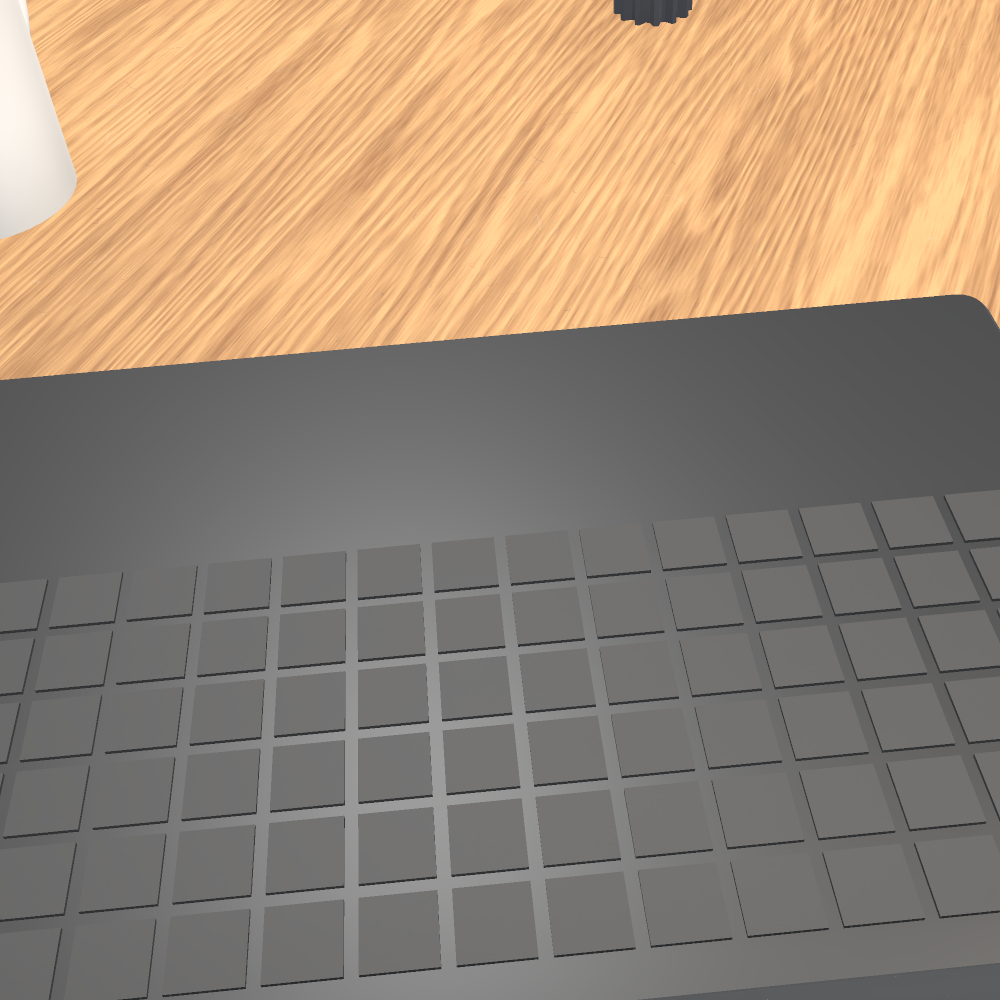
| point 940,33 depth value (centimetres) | 52.3 |
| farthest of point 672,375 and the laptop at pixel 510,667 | point 672,375 |
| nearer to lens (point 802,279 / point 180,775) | point 180,775 |
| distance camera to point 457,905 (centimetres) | 24.9 |
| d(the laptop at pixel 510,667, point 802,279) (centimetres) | 19.0 |
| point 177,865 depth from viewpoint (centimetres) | 25.8 |
